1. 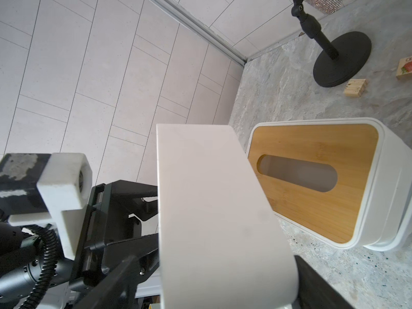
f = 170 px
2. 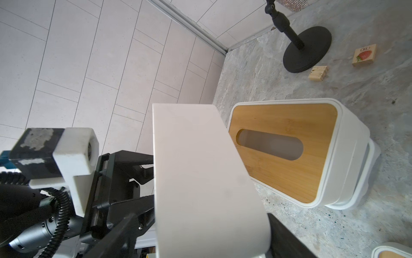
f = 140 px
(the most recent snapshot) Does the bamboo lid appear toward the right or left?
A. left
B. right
B. right
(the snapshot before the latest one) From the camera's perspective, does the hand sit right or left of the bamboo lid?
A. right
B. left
B. left
